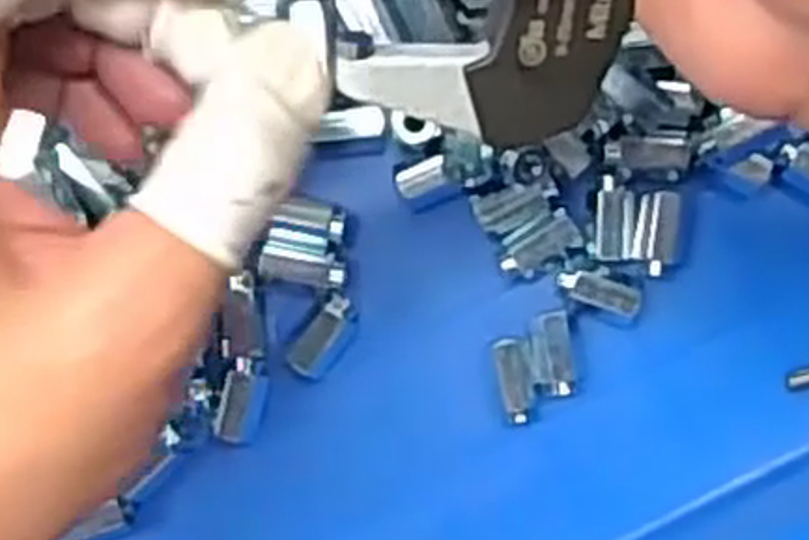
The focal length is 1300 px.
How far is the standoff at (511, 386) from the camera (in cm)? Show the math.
Endpoints: (506, 338), (523, 424)
Actual size ~ 2.2 cm
Size in pixels = sqrt((523 - 506)**2 + (424 - 338)**2) = 88 px
Distance from the camera = focal length * actual size / size in pixels = 1300 * 2.2 / 88 = 32.5 cm
